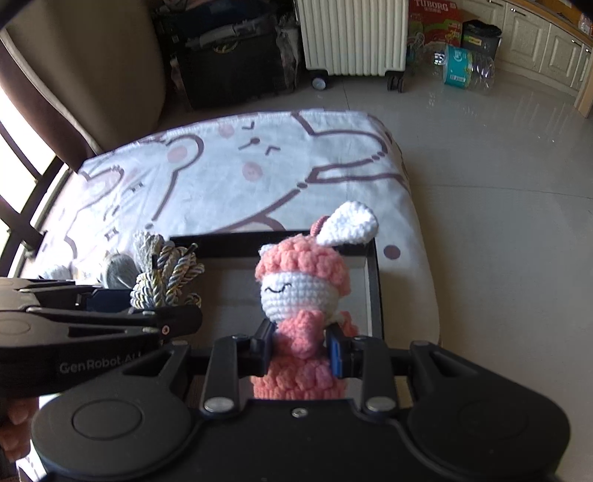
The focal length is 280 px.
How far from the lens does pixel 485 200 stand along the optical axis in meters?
0.53

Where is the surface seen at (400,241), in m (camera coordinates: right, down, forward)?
(0.115, -0.019, 0.307)

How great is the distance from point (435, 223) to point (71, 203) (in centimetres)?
79.0

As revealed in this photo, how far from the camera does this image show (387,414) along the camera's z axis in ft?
0.17

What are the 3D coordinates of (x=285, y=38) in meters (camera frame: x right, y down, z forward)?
(-0.051, -0.685, 0.662)

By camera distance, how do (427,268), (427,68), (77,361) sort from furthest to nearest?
(427,68), (427,268), (77,361)

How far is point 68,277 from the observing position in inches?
12.87

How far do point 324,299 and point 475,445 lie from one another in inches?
3.70

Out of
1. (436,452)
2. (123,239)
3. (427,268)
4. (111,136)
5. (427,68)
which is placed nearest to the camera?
(436,452)

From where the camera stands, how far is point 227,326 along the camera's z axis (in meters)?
0.27

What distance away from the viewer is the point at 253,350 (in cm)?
9.9

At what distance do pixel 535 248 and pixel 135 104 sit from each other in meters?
1.17

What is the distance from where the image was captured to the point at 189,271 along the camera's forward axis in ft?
0.60

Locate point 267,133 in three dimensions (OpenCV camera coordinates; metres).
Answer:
(-0.059, -0.210, 0.434)

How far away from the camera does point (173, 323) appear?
0.16 m

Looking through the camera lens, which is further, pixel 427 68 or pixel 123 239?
pixel 427 68

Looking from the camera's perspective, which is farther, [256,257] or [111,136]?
[111,136]

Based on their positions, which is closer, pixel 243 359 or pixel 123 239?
pixel 243 359

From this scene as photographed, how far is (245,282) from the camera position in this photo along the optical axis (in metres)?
0.29

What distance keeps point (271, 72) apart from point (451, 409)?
3.120 ft

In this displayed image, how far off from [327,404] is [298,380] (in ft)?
0.20

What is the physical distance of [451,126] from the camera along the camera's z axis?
0.68m

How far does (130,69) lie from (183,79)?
0.647 ft
